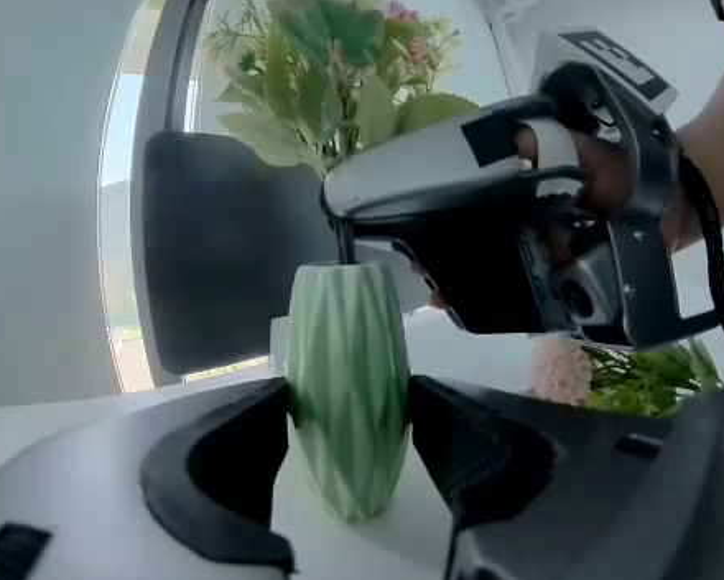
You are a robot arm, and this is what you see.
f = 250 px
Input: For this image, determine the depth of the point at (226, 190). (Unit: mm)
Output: about 212 mm
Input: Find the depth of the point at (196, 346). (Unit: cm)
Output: about 21.4 cm
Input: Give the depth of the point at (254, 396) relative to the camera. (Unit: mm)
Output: about 76 mm
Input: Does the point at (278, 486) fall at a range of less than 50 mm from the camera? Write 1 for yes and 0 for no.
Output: 0
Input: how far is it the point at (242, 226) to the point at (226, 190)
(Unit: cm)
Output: about 4.0 cm
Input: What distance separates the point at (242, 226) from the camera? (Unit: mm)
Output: about 229 mm
